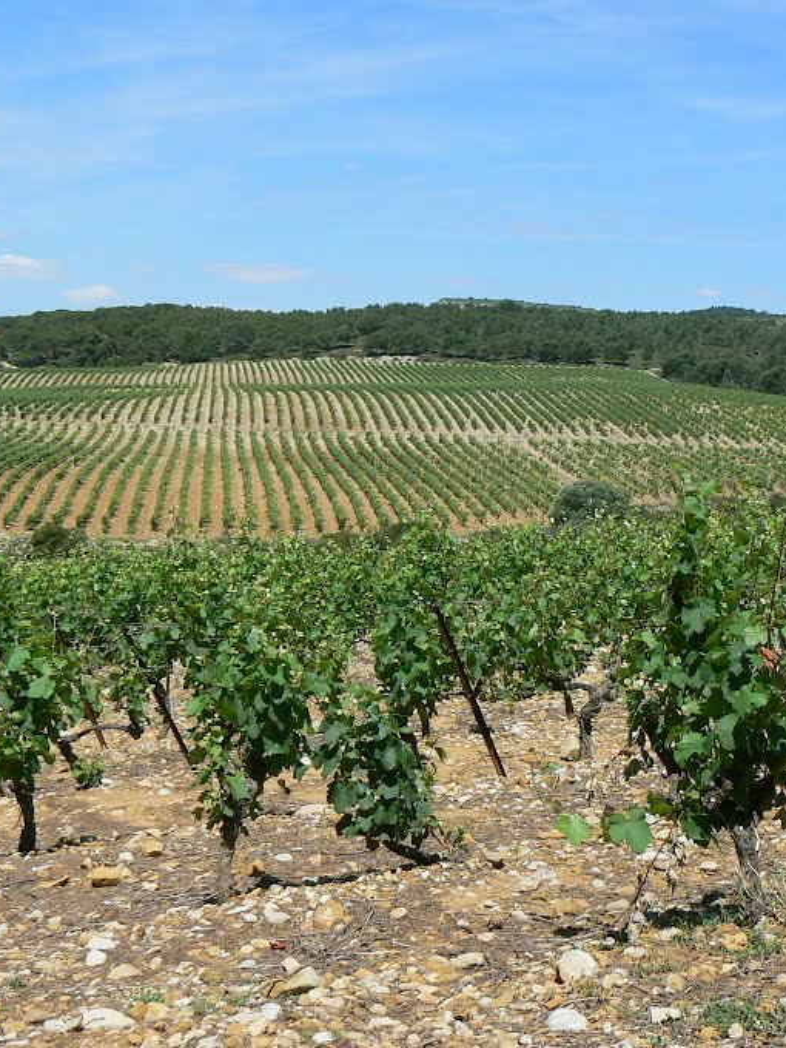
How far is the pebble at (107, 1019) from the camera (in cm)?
516.4
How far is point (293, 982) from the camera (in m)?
5.320
